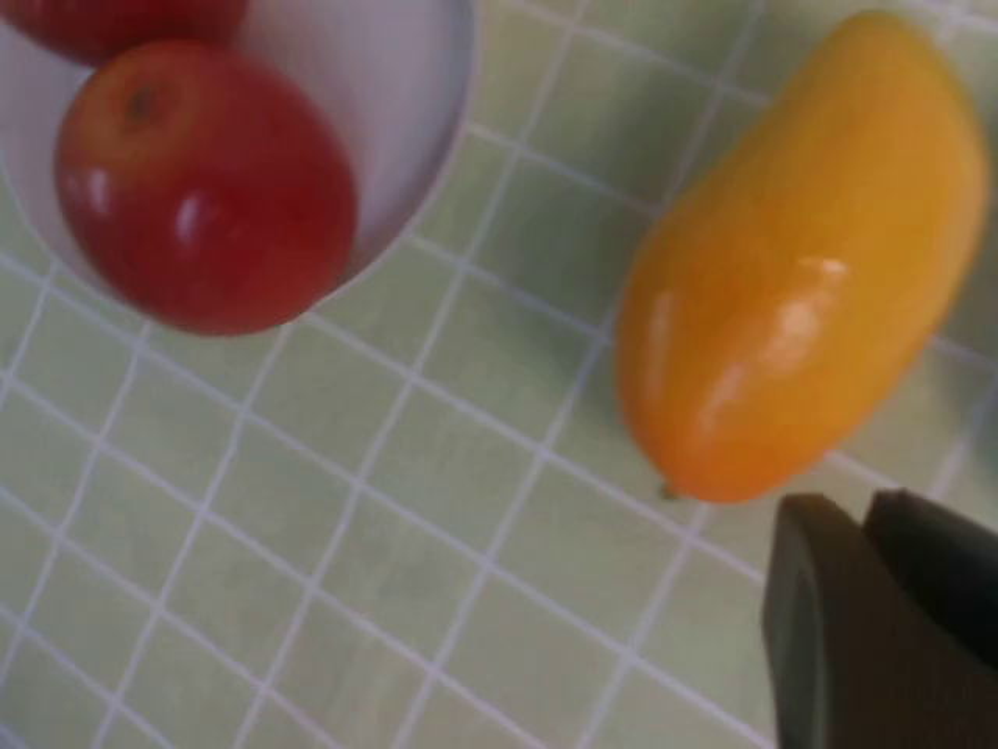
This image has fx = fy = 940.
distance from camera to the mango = 8.1 inches
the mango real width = 2.5 inches
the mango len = 4.2 inches
